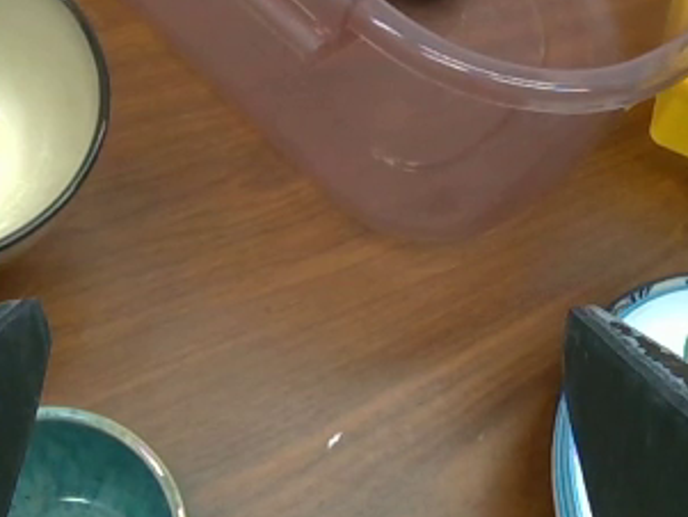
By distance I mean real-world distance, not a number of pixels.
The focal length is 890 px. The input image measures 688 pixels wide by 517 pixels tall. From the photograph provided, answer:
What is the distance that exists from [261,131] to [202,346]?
11.8 cm

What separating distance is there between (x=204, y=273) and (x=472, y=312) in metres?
0.13

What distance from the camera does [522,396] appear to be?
423mm

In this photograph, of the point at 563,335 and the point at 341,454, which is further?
the point at 563,335

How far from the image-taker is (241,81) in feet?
1.41

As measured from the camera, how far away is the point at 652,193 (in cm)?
50.1

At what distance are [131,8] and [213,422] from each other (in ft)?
0.77

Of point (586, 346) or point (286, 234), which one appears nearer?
point (586, 346)

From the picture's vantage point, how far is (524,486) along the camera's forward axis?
40.1cm

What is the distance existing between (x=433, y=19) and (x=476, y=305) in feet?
0.63

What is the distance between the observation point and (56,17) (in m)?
0.32

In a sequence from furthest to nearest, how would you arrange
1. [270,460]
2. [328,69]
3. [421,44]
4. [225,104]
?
[225,104] > [270,460] > [328,69] > [421,44]

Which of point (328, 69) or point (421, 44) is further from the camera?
point (328, 69)

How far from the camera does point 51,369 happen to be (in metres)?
0.39

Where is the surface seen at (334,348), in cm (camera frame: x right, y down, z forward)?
(-0.4, 4.1, 41.6)

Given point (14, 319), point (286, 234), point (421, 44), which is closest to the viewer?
point (14, 319)

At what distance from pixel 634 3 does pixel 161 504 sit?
445 millimetres

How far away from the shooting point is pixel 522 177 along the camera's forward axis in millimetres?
393

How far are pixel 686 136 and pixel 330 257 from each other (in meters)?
0.22

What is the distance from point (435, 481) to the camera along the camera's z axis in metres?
0.40

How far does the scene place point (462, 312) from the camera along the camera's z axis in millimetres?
438

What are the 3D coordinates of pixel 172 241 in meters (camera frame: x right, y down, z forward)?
(-0.081, -0.009, 0.425)

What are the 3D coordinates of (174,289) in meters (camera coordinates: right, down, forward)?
(-0.078, 0.014, 0.414)
